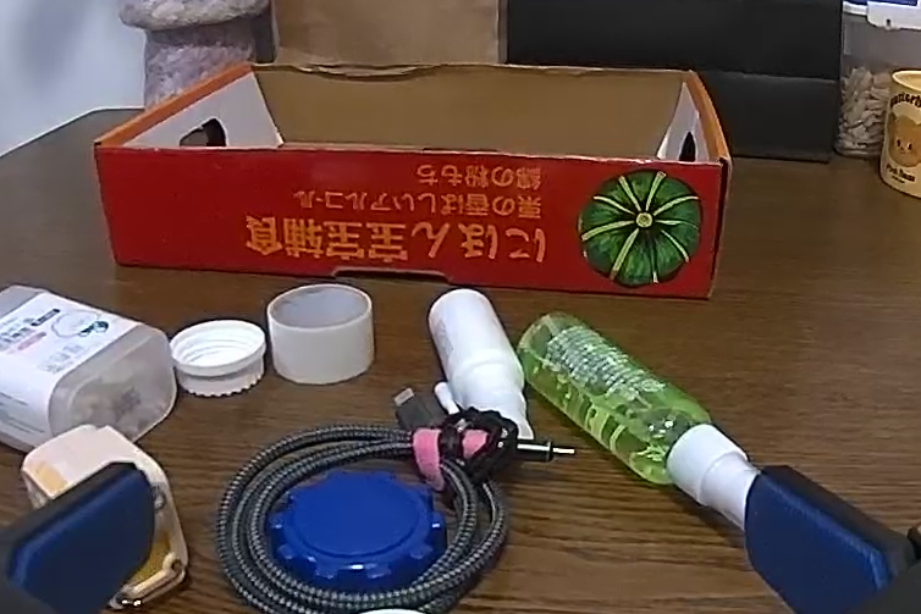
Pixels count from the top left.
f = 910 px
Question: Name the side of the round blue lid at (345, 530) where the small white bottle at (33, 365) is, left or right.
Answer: Left.

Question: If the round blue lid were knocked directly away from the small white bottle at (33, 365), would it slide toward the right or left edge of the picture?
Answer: Right.

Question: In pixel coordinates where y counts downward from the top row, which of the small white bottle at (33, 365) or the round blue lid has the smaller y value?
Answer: The small white bottle.

